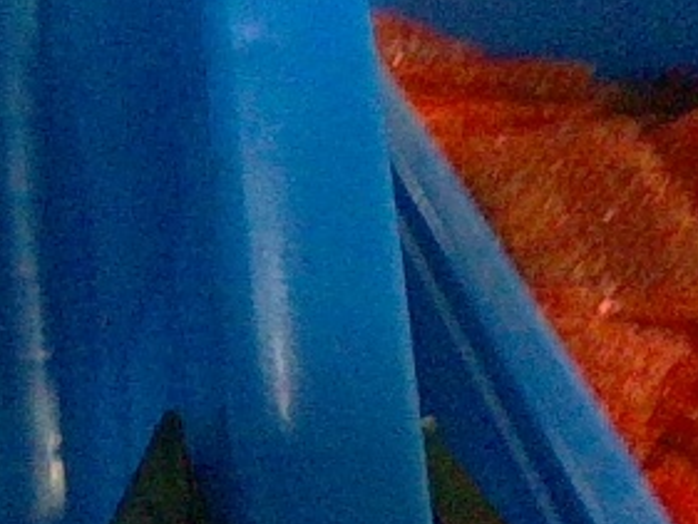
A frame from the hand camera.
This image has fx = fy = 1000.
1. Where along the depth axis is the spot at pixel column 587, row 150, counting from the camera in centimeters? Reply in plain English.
Its depth is about 47.3 cm.
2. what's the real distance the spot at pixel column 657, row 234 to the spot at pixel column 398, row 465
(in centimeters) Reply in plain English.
~39.0 cm
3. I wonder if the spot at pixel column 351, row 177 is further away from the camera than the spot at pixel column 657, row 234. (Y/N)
N.
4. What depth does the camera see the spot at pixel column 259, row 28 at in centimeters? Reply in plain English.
I'd estimate 9.1 cm.
